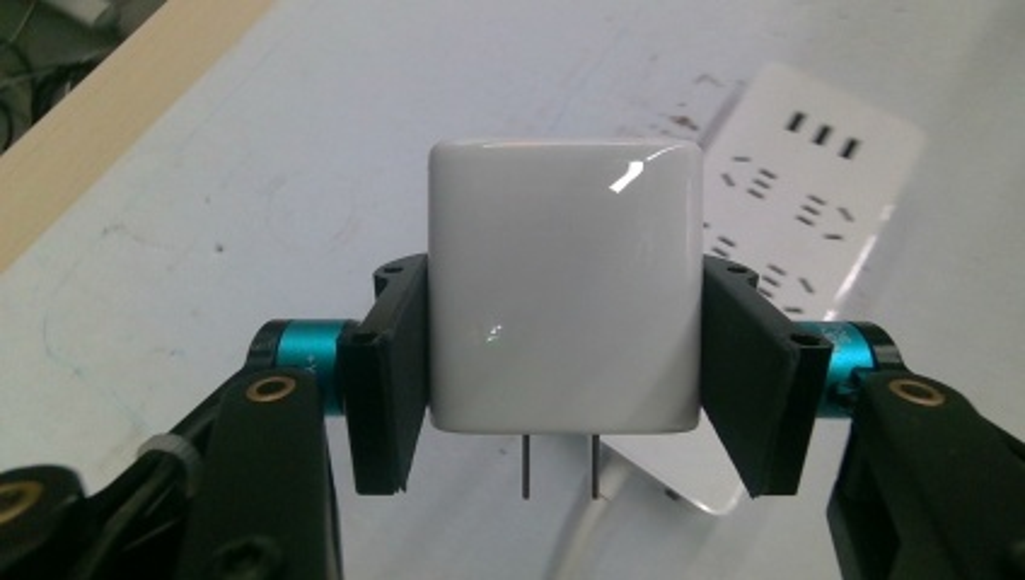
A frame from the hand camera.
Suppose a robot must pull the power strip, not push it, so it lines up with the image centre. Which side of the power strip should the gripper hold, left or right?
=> left
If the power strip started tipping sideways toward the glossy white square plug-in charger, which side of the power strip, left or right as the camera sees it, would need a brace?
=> left
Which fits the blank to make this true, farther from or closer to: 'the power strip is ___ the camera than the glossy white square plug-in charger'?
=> farther from
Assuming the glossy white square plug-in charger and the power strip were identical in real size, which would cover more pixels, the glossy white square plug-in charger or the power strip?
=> the glossy white square plug-in charger
